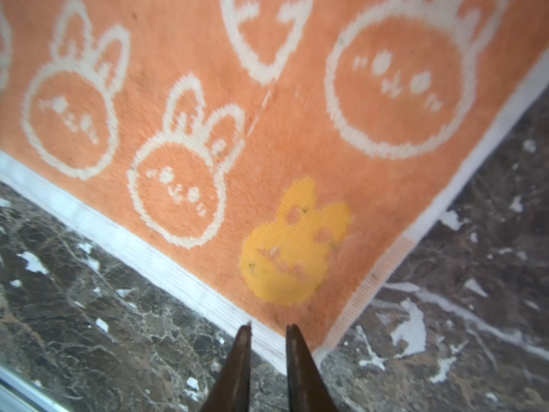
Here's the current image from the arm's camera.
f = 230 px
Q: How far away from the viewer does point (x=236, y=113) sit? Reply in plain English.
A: 0.094 m or so.
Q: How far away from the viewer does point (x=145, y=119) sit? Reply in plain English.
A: 0.101 m or so.
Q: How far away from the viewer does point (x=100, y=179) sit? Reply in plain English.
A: 0.109 m or so.
